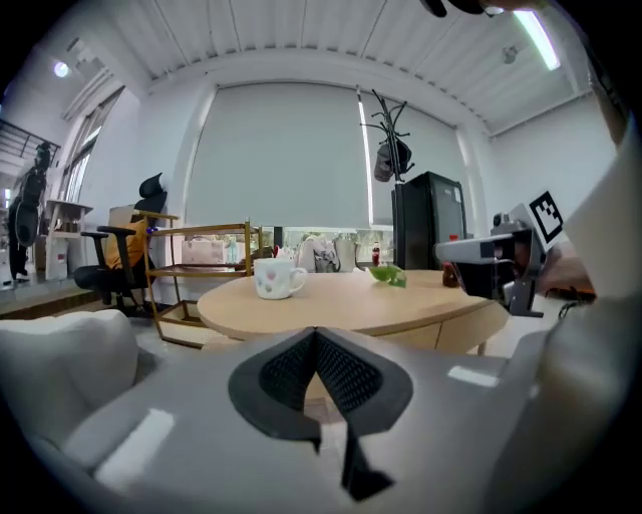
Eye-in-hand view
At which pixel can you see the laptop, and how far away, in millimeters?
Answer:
can't see any laptop
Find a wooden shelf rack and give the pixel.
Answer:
(200, 261)
